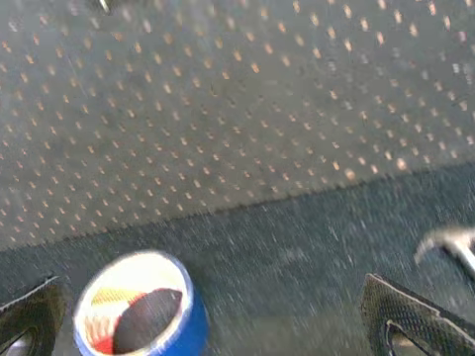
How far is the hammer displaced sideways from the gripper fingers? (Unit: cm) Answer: right 19.2 centimeters
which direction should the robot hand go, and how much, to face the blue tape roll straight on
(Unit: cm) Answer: left 2.5 centimeters and down 13.9 centimeters
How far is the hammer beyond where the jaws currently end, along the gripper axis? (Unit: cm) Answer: 13.4 centimeters
